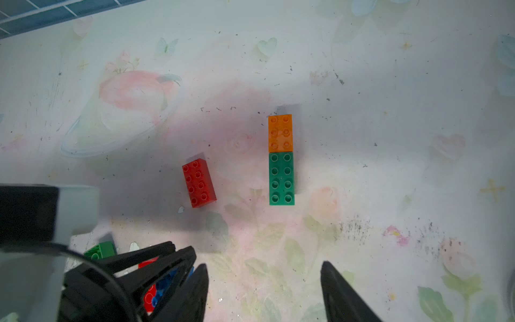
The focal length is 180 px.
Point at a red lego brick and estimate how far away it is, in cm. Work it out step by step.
Position in the image: (197, 177)
Opposite edges: (187, 186), (210, 179)
Span in pixels = √((210 − 187)² + (186 − 179)²) = 24 px
True span ≈ 3.7 cm
Distance = focal length × true span ÷ span in pixels = 180 × 3.7 ÷ 24 = 27.8 cm
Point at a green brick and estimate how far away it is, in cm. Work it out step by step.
Position in the image: (281, 181)
Opposite edges: (269, 179), (293, 178)
Span in pixels = √((293 − 269)² + (179 − 178)²) = 24 px
True span ≈ 3.1 cm
Distance = focal length × true span ÷ span in pixels = 180 × 3.1 ÷ 24 = 23.2 cm
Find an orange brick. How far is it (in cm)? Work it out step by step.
Position in the image: (279, 122)
Opposite edges: (279, 115), (281, 152)
Span in pixels = √((281 − 279)² + (152 − 115)²) = 37 px
True span ≈ 4.8 cm
Distance = focal length × true span ÷ span in pixels = 180 × 4.8 ÷ 37 = 23.4 cm
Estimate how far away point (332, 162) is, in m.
0.264
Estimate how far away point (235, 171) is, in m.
0.288
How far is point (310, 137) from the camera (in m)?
0.275
